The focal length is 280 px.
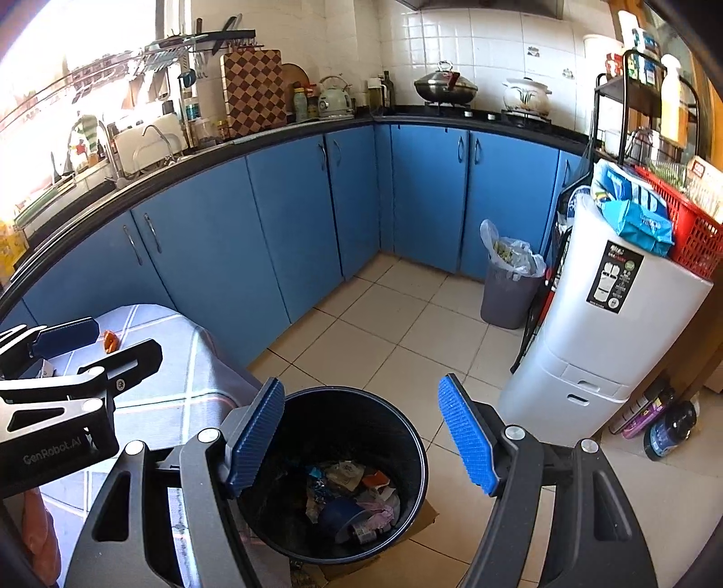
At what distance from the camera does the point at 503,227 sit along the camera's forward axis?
105.1 cm

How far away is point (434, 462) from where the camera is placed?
27.56 inches

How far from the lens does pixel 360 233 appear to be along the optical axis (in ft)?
4.300

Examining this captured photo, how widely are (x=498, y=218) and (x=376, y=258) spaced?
713 millimetres

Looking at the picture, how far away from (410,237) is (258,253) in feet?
2.629

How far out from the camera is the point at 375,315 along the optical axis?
1.198m

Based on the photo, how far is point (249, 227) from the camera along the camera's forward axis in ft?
2.602

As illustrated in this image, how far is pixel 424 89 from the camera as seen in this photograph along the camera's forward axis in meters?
1.016

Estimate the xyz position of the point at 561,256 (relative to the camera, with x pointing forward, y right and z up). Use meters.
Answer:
(0.568, 0.513, 0.131)

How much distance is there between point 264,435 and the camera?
8.7 centimetres

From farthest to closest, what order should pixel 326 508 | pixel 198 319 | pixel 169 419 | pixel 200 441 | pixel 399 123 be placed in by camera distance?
1. pixel 399 123
2. pixel 198 319
3. pixel 326 508
4. pixel 169 419
5. pixel 200 441

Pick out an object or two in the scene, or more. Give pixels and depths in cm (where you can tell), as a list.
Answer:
- orange wrapper [109, 340]
- black trash bin [407, 434]: 29.2 cm
- blue checked cloth [149, 326]: 34.0 cm
- white bag [521, 260]: 90.8 cm
- white appliance [619, 317]

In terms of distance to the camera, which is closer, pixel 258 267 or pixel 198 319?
pixel 198 319

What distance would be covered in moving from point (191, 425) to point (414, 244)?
1.322m

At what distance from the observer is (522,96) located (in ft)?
2.565

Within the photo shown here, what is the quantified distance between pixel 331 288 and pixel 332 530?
105.0cm

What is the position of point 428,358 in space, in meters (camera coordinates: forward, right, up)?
(1.002, 0.252, -0.189)

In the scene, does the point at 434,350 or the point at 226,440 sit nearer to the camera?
the point at 226,440
